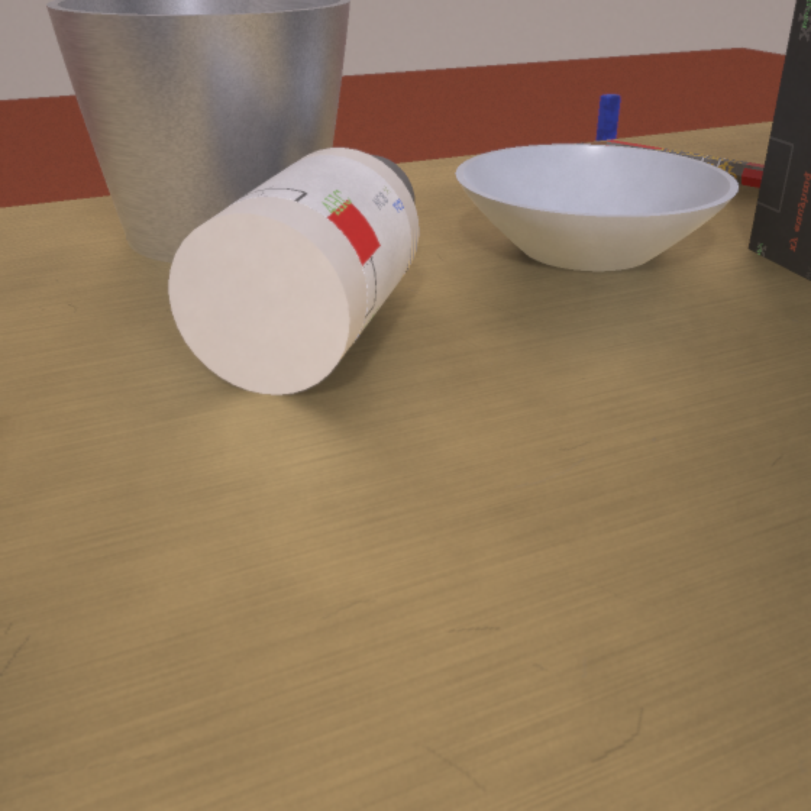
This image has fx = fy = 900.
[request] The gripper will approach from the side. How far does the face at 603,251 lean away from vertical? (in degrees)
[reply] 45 deg
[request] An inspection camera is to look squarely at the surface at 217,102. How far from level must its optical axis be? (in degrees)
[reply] 10 deg
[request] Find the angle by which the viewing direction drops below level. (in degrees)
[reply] 29 deg
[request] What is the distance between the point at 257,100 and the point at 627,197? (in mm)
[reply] 152 millimeters
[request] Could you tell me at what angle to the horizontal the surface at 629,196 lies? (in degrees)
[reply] 45 deg
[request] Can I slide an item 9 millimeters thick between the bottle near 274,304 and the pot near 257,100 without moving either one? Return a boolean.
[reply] true
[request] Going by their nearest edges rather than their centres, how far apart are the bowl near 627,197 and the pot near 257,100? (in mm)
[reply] 47 millimeters
